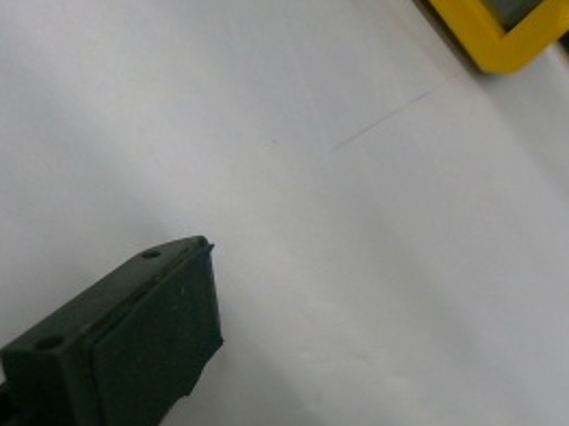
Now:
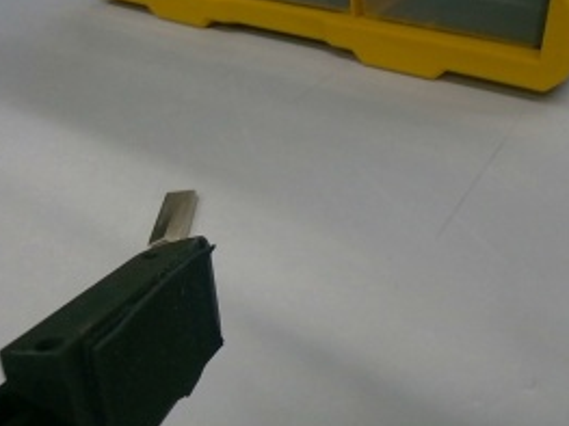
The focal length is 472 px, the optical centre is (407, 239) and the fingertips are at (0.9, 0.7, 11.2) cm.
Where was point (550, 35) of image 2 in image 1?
[526, 26]
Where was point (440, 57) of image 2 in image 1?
out of view
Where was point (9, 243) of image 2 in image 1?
out of view
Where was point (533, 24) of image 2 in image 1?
[511, 4]
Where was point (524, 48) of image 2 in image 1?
[495, 20]
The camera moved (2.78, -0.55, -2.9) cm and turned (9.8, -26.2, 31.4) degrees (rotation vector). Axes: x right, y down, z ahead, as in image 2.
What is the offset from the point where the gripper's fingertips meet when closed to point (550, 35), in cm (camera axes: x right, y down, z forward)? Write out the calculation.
In image 1: (526, 26)
Lens distortion: small
Without the rotation = (526, 26) rotated by (-9.8, 26.2, -31.4) degrees = (636, -8)
Parallax in x = 636 - 550 = 86 px
Pixels from centre = 636 - 407 = 229 px
Depth = (focal length × move right - pixels from centre × move ahead) / parallax = (472 × 2.78 - 229 × (-2.9)) / 86 = (1312.16 - (-664.1)) / 86 = 1976.26 / 86 = 23.0 cm
Right of the camera = (x - centre x) × depth / focal length = (550 - 407) × 23.0 / 472 = 7.0 cm
Down from the camera = (y - centre y) × depth / focal length = (35 - 239) × 23.0 / 472 = -9.9 cm
Offset = (right, down, depth) - fingertips = (7.0, -9.9, 23.0) - (0.9, 0.7, 11.2) = (6.1, -10.6, 11.8) cm
Between the fingers? no
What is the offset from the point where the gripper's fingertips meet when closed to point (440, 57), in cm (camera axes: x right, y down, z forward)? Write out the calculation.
In image 1: out of view, so can't triangulate
Depth ≈ 26.8 cm
Right of the camera = (x - centre x) × depth / focal length = (440 - 407) × 26.8 / 472 = 1.9 cm
Down from the camera = (y - centre y) × depth / focal length = (57 - 239) × 26.8 / 472 = -10.3 cm
Offset = (right, down, depth) - fingertips = (1.9, -10.3, 26.8) - (0.9, 0.7, 11.2) = (1.0, -11.0, 15.6) cm
Between the fingers? no
